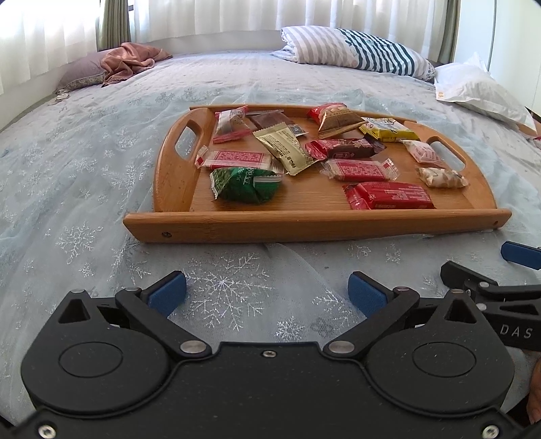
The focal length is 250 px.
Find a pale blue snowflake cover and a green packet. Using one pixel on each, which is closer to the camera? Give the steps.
Pale blue snowflake cover: at (85, 189), depth ≈ 21.4 cm
Green packet: at (245, 184), depth ≈ 19.0 cm
Comparison: 19.0 < 21.4
Closer to the camera: green packet
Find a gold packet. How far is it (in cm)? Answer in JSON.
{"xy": [286, 149], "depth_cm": 24.7}
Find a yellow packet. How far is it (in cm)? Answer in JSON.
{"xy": [389, 130], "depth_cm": 30.7}
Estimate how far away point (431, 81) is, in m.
1.133
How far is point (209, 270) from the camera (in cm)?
16.0
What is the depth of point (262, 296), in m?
0.147
